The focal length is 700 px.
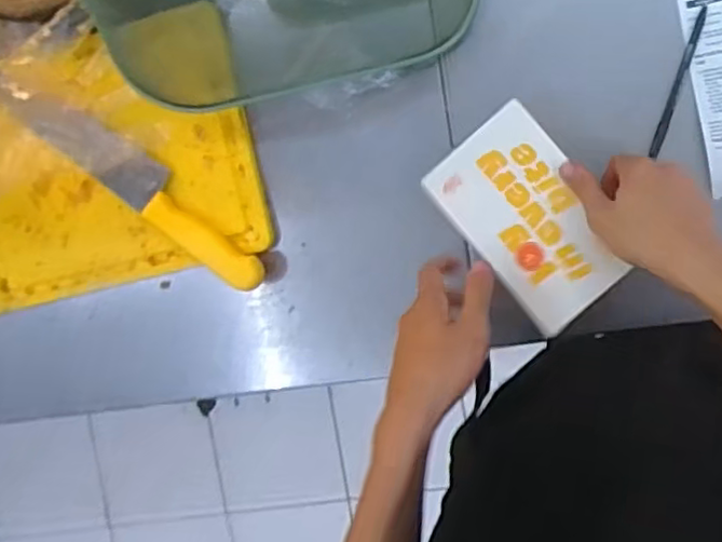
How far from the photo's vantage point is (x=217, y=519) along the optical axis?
5.749 ft

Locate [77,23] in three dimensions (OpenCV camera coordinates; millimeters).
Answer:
(-244, -222, 659)

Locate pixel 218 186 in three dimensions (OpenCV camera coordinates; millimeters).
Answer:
(-130, -84, 699)

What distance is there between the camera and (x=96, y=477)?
5.805 ft

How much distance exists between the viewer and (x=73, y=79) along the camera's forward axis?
68.2 cm

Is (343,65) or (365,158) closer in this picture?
(343,65)

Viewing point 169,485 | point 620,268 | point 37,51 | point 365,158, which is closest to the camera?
point 620,268

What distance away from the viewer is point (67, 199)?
0.762 meters

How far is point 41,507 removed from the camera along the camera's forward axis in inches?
71.49

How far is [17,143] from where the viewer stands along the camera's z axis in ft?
2.275

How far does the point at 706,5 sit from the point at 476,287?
12.67 inches

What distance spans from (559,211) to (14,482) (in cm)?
160.9

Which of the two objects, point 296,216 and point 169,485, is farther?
point 169,485

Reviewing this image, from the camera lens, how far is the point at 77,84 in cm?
68.5

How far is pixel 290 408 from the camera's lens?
172.7 cm

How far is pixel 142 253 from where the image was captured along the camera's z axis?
0.731 m

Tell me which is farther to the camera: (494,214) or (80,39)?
(80,39)

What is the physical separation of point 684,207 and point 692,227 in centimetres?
1.5

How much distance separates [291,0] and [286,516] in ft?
4.558

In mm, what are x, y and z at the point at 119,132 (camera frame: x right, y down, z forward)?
(-219, -134, 700)

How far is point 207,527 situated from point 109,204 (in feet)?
3.975

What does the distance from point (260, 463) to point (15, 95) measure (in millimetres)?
1223

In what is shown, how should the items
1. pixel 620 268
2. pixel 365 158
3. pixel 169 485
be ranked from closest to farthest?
1. pixel 620 268
2. pixel 365 158
3. pixel 169 485
